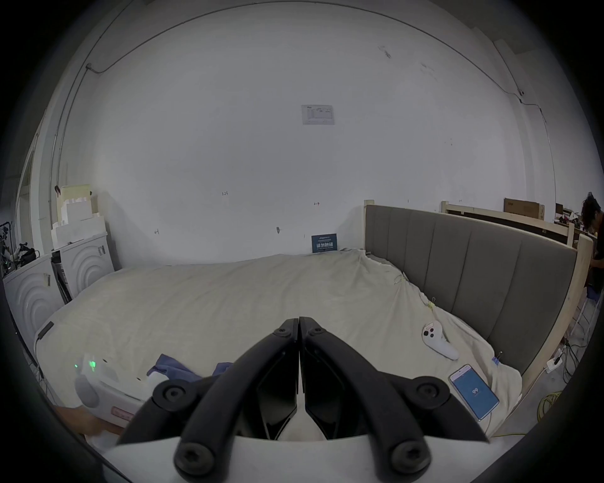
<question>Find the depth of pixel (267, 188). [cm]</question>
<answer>Approx. 112 cm.</answer>
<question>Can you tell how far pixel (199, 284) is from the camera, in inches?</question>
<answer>Approx. 31 in.</answer>
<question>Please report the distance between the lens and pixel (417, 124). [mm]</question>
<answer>Approx. 1077 mm.</answer>
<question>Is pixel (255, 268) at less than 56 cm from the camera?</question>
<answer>Nope.</answer>
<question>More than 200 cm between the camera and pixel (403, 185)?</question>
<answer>Nope.</answer>
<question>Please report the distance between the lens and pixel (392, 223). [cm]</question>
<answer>Approx. 78 cm.</answer>
